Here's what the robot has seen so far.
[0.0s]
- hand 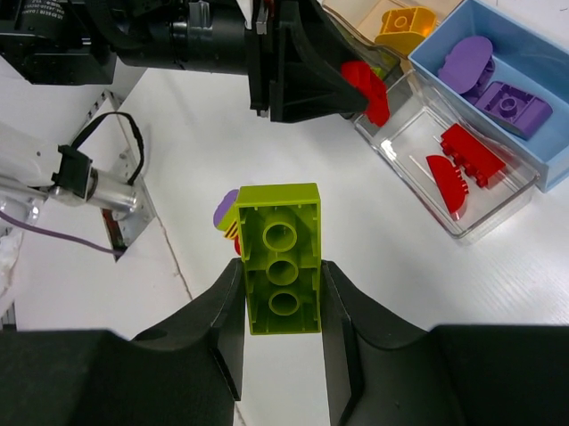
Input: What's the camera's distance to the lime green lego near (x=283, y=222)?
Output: 12.9 cm.
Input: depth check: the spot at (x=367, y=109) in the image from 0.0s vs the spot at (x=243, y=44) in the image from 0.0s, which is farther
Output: The spot at (x=367, y=109) in the image from 0.0s.
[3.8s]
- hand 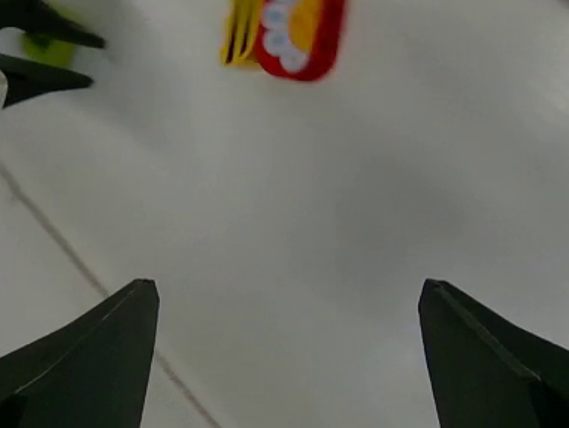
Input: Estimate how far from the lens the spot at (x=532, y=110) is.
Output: 29.0 cm.
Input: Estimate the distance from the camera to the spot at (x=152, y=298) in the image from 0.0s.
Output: 57.4 cm.
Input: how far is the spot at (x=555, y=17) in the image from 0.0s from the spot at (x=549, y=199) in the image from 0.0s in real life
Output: 18.5 cm.
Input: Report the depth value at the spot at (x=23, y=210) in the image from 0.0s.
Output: 90.0 cm.
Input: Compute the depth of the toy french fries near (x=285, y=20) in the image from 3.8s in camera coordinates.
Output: 31.8 cm.
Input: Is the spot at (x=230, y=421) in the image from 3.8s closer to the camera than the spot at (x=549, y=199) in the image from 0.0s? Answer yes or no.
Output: No.
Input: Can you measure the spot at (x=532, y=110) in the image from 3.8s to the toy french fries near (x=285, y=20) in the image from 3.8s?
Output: 13.7 cm.
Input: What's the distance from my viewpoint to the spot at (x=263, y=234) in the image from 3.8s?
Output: 36.9 cm.
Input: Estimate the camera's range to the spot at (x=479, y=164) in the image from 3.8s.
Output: 30.5 cm.
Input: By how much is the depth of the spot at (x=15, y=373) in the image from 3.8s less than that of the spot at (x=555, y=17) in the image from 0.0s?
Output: 25.2 cm.
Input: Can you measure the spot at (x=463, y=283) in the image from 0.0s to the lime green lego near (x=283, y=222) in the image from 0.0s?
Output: 27.2 cm.
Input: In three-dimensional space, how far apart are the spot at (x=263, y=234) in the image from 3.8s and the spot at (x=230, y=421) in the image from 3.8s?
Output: 13.1 cm.
